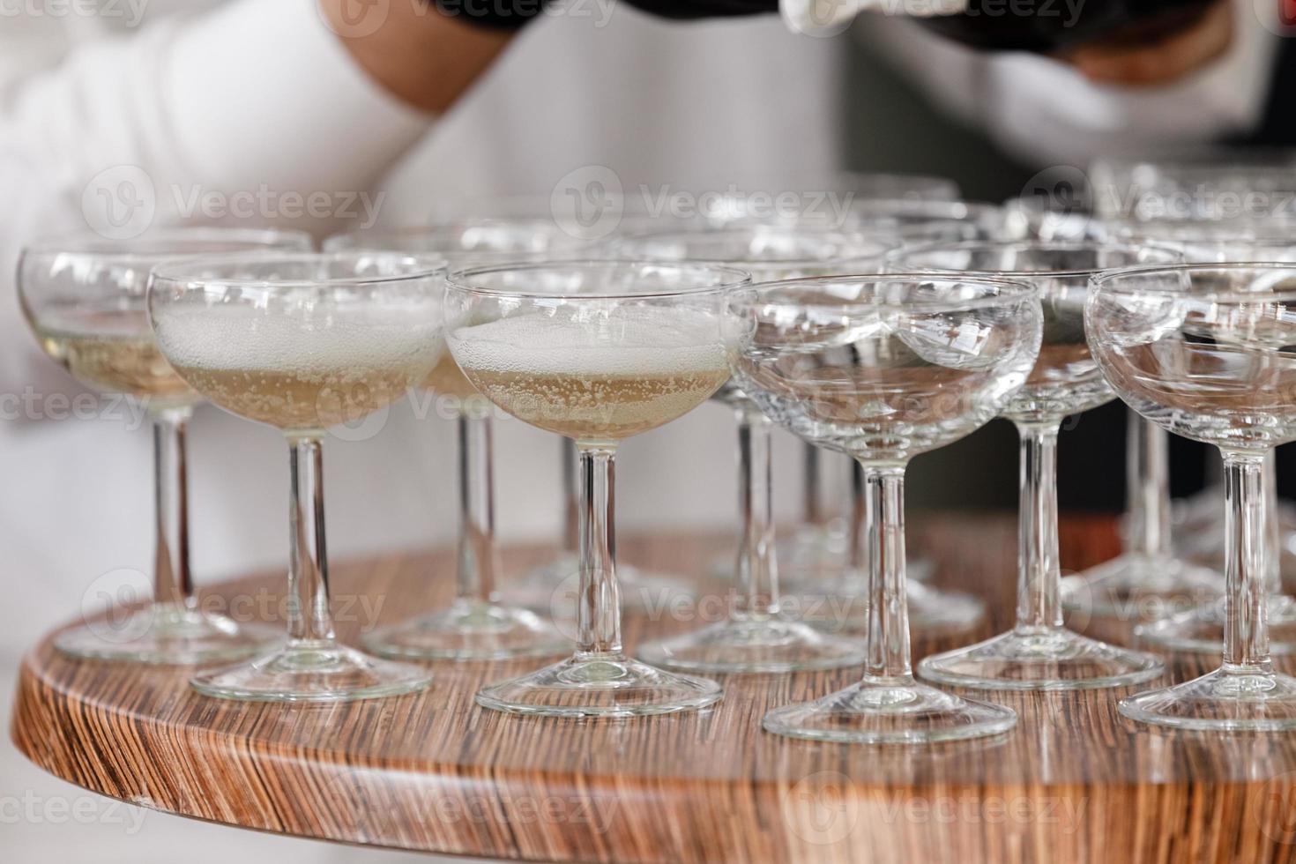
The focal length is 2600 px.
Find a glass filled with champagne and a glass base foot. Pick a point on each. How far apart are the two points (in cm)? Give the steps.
Glass filled with champagne: at (592, 400), depth ≈ 81.6 cm
Glass base foot: at (890, 715), depth ≈ 80.4 cm
Gap across the image ≈ 13.4 cm
Depth gap = 81.6 - 80.4 = 1.2 cm
Total distance = sqrt(gap across the image^2 + depth gap^2) = sqrt(13.4^2 + 1.2^2) = 13.5 cm
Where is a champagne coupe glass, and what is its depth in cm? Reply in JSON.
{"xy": [882, 419], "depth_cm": 79.3}
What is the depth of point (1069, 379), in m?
0.872
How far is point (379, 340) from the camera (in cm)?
85.2
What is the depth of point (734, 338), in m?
0.802
